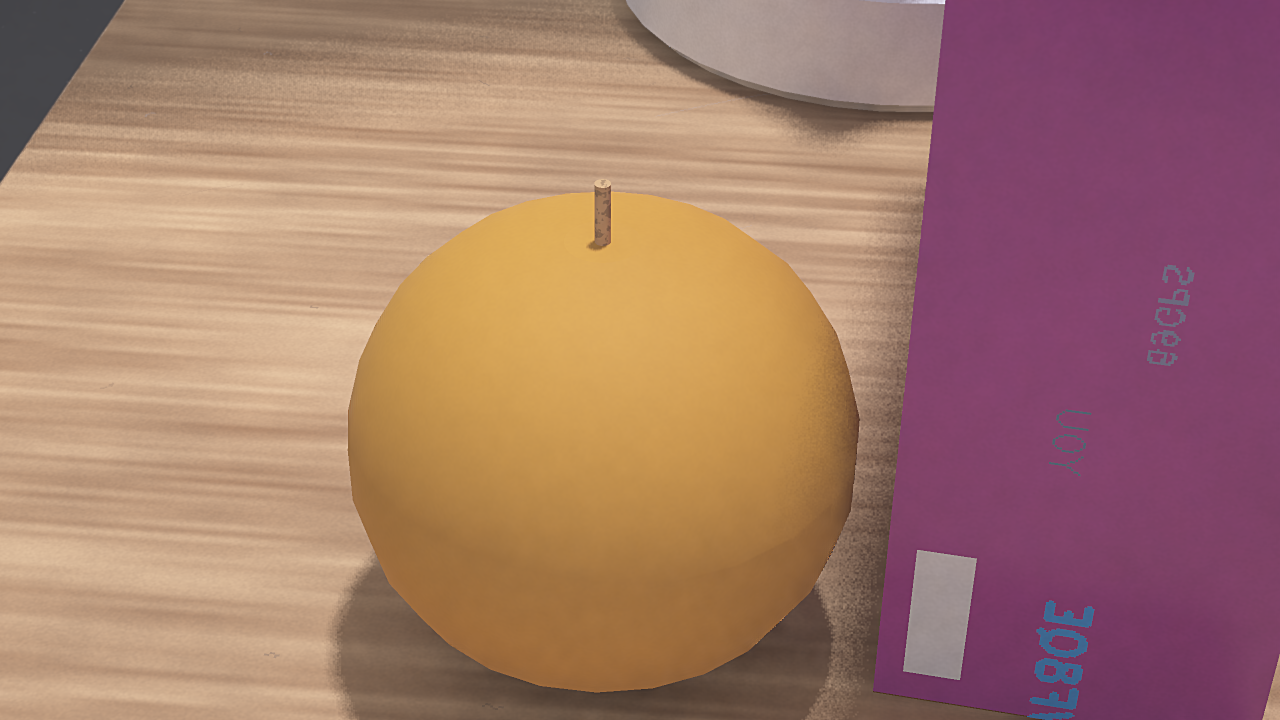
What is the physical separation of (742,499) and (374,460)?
57mm

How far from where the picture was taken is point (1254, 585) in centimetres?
30.5

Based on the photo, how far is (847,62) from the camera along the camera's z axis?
486 mm

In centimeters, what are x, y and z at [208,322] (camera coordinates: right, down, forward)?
(-9.0, -0.8, 42.1)

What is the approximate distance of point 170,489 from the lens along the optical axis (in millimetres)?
377

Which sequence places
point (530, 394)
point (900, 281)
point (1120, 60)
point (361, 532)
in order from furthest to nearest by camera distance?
point (900, 281)
point (361, 532)
point (530, 394)
point (1120, 60)

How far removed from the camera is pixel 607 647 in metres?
0.301

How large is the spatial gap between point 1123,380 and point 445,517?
100 millimetres

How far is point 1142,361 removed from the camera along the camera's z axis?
286 mm

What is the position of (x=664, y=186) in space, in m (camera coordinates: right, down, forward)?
(0.006, -0.040, 0.467)

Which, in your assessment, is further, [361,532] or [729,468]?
[361,532]

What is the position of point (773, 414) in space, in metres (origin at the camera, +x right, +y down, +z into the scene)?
(0.020, 0.008, 0.297)

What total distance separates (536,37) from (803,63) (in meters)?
0.077

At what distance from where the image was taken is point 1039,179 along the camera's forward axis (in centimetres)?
27.3

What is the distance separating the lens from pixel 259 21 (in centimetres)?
53.3

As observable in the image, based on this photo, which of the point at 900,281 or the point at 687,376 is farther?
the point at 900,281

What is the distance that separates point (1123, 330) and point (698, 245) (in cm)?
6.5

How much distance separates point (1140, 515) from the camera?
0.991ft

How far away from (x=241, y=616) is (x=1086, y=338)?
154mm

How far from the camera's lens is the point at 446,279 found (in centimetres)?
30.9

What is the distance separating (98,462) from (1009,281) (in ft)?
0.611

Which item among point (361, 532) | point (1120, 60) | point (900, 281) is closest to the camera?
point (1120, 60)
